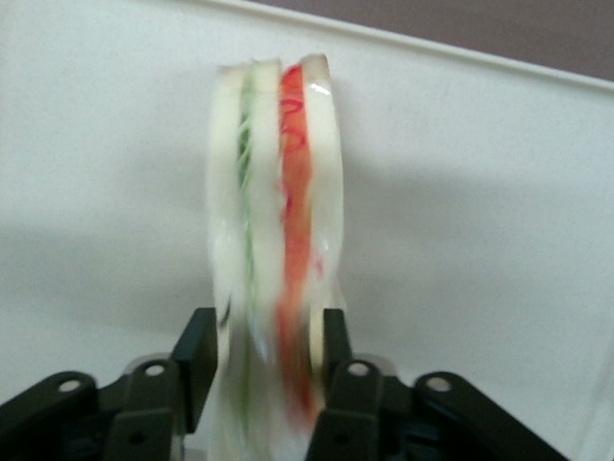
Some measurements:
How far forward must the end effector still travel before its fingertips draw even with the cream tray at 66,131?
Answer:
Approx. 0.072 m
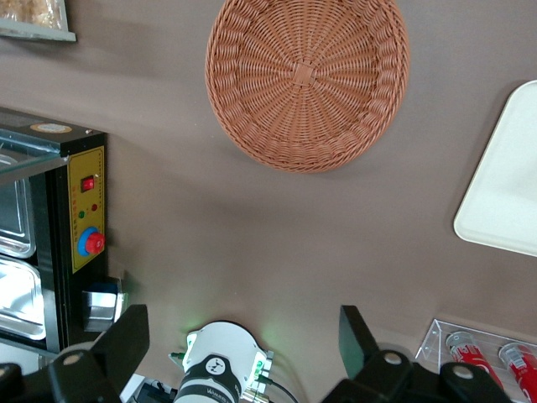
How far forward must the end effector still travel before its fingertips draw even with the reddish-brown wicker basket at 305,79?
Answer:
Approx. 0.384 m
